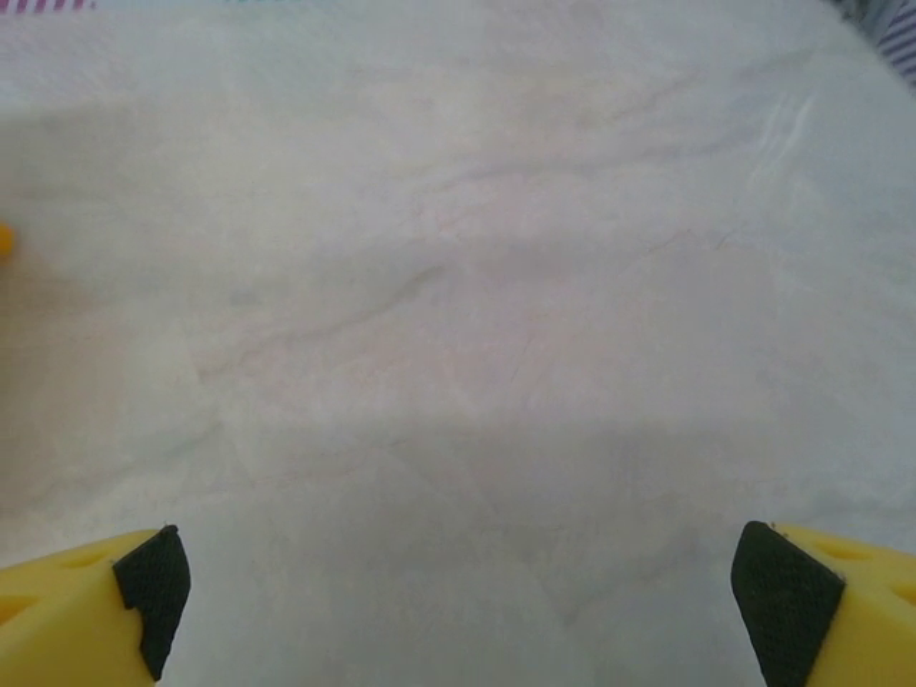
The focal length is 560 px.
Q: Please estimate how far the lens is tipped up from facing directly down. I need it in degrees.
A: 35
